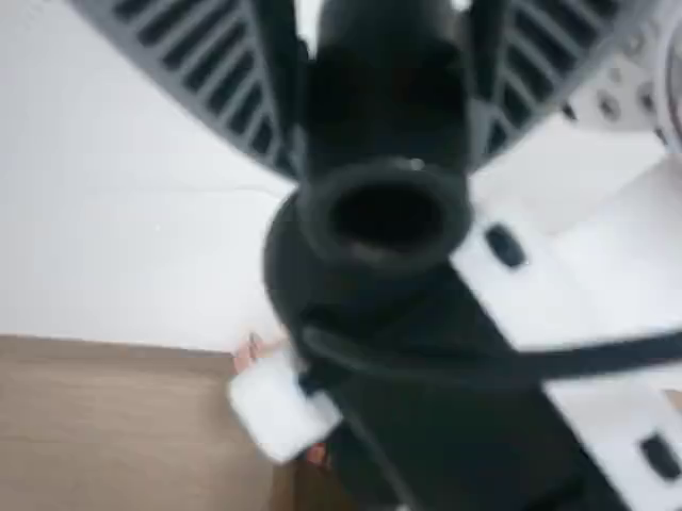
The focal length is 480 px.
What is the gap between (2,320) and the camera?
0.37 m

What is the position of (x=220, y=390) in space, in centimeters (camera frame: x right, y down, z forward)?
(-8.6, 8.6, 31.0)

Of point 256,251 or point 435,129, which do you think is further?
point 256,251

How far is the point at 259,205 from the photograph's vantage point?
1.110 ft

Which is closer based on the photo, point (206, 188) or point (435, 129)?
point (435, 129)

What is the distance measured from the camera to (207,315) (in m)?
0.33

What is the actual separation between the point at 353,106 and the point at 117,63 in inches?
15.50

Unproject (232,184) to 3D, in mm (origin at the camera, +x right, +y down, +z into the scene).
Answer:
(-87, -51, 347)

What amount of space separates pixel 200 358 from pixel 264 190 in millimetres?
123

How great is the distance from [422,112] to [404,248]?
23mm

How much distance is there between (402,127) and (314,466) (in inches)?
10.50

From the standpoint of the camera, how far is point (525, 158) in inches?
11.75

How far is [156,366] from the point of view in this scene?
0.33 m

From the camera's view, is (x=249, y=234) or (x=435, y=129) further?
(x=249, y=234)

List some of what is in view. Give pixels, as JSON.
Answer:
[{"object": "black hollow cylindrical sleeve", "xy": [386, 218]}]

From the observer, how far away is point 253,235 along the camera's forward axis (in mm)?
335

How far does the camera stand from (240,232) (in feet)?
1.11

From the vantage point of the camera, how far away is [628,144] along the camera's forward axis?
0.28 meters
